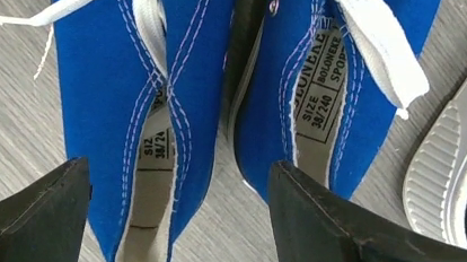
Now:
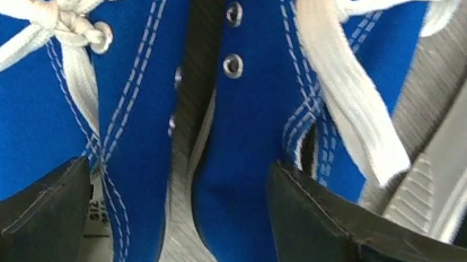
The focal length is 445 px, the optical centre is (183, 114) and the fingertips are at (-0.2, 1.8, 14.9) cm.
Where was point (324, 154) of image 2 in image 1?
[353, 84]
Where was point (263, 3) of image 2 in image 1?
out of view
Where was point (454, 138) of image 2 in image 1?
out of view
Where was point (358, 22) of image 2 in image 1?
out of view
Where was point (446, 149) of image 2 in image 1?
out of view
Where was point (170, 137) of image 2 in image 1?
[223, 70]
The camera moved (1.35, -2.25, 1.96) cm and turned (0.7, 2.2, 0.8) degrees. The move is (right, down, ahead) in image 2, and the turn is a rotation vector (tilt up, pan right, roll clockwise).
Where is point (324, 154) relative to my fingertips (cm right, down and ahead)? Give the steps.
In image 1: (353, 84)
Lens distortion: small
Corrected for the turn = (353, 84) rotated by (-0.7, -2.2, -0.8) degrees = (333, 88)
Shift in y = 88 - 154 = -66 px
Pixels from centre = 88 - 114 = -26 px
Depth = (focal length * move down - pixels from centre * move ahead) / shift = (445 * (-2.25) - (-26) * 1.96) / (-66) = (-1001.25 - (-50.96)) / (-66) = -950.29 / (-66) = 14.4 cm
Right of the camera = (x - centre x) * depth / focal length = (324 - 183) * 14.4 / 445 = 4.6 cm
Down from the camera = (y - centre y) * depth / focal length = (154 - 114) * 14.4 / 445 = 1.3 cm
Offset = (right, down, depth) - fingertips = (4.6, 1.3, 14.4) - (-0.2, 1.8, 14.9) = (4.8, -0.5, -0.5) cm
Between the fingers? maybe
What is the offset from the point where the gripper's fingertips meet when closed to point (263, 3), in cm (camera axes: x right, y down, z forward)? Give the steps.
In image 1: out of view, so can't triangulate
Estimated depth ≈ 13.5 cm
Right of the camera = (x - centre x) * depth / focal length = (263 - 183) * 13.5 / 445 = 2.4 cm
Down from the camera = (y - centre y) * depth / focal length = (3 - 114) * 13.5 / 445 = -3.4 cm
Offset = (right, down, depth) - fingertips = (2.4, -3.4, 13.5) - (-0.2, 1.8, 14.9) = (2.6, -5.2, -1.4) cm
Between the fingers? no
